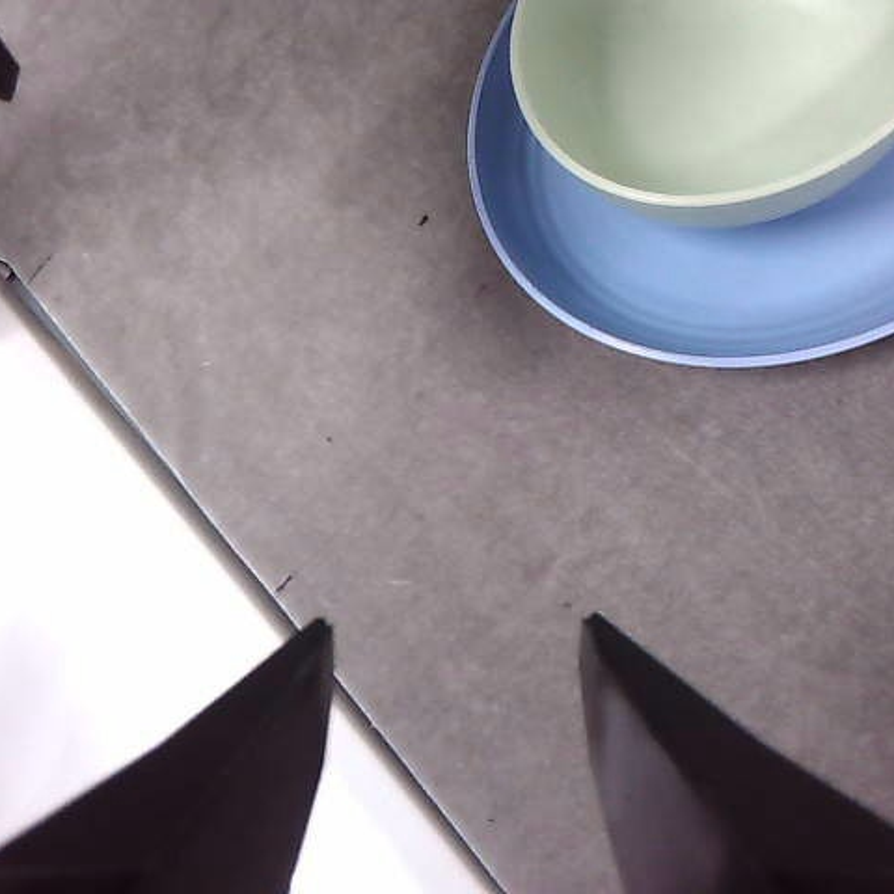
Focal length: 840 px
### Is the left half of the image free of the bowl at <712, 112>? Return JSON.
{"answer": "yes"}

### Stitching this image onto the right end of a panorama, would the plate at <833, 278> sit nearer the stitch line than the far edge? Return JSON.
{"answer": "no"}

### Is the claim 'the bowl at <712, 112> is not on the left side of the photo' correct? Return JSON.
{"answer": "yes"}

